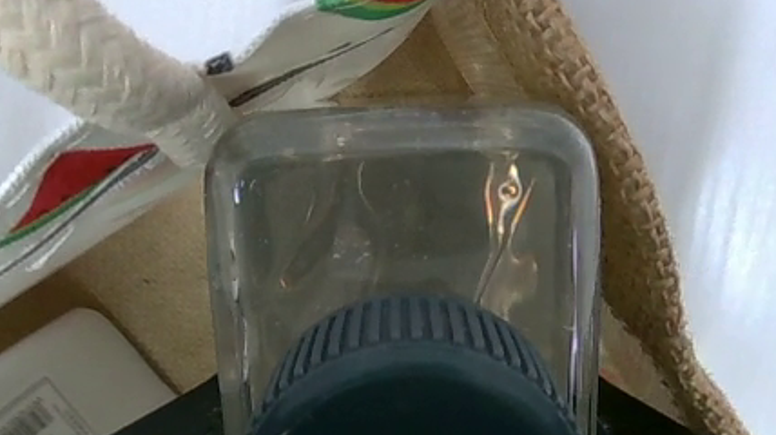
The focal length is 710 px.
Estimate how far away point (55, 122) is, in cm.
23.7
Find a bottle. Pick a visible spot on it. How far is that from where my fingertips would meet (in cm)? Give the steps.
Where the fingertips would meet: at (409, 344), depth ≈ 14.9 cm
Bottle: at (405, 252), depth ≈ 8.6 cm
Forward = object depth - fingertip depth = 8.6 - 14.9 = -6.3 cm
Right of the fingertips ≈ -0.1 cm
Down from the fingertips ≈ -1.9 cm
Total distance = √(forward² + right² + down²) = √((-6.3)² + (-0.1)² + (-1.9)²) = 6.6 cm
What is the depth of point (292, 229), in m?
0.09
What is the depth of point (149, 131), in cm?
7.9
